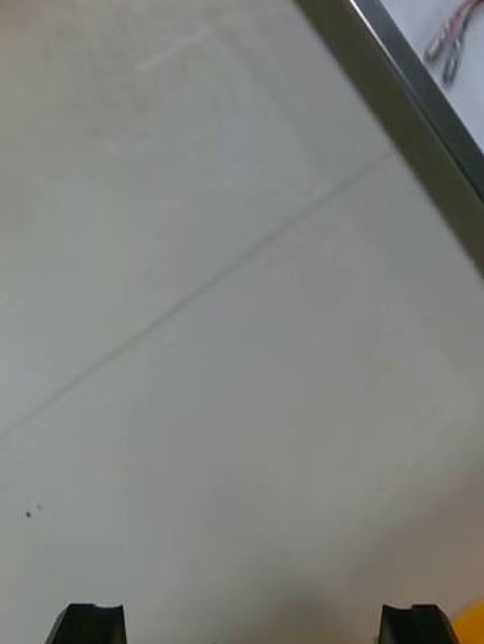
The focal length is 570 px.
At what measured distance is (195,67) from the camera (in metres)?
0.259

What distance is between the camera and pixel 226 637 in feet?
0.870

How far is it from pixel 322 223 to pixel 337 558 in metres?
0.159

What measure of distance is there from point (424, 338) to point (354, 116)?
108mm

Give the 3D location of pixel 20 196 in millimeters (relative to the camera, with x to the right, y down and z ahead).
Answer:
(-100, -56, 259)

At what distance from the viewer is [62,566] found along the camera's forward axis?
0.264m

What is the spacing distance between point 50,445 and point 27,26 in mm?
189

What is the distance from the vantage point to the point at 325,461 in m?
0.264

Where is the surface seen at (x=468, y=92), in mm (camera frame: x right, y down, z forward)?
(105, -106, 263)

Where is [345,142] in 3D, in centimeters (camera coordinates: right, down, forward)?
(4.8, -8.2, 26.2)

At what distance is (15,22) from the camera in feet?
0.839

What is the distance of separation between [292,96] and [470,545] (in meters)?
0.229

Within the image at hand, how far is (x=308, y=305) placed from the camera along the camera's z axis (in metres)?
0.263

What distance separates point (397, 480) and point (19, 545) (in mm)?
182

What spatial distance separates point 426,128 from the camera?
25.7cm

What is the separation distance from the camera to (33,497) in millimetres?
263

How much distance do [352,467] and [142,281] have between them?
0.131m

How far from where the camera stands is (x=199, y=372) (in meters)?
0.263
